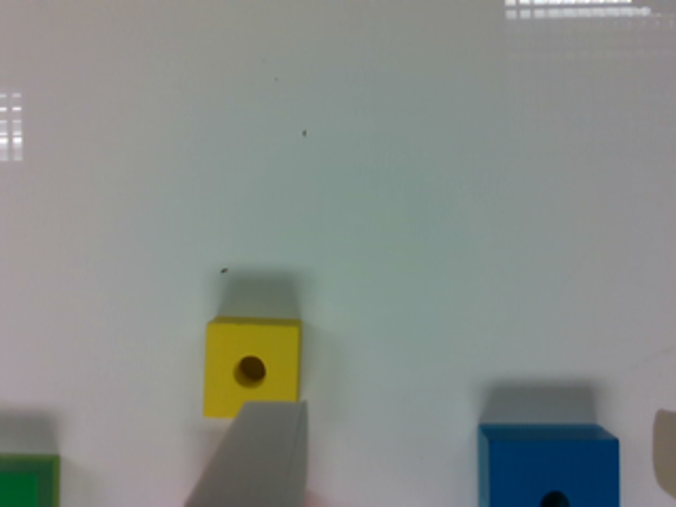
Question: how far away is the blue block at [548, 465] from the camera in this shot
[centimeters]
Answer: 33.1 cm

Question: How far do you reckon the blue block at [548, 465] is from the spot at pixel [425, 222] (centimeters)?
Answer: 14.2 cm

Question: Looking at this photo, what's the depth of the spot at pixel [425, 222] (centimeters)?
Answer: 36.7 cm

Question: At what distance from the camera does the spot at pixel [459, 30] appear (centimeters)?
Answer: 36.7 cm

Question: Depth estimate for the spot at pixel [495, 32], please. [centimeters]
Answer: 36.6 cm

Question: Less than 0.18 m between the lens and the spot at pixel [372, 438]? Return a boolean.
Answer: False

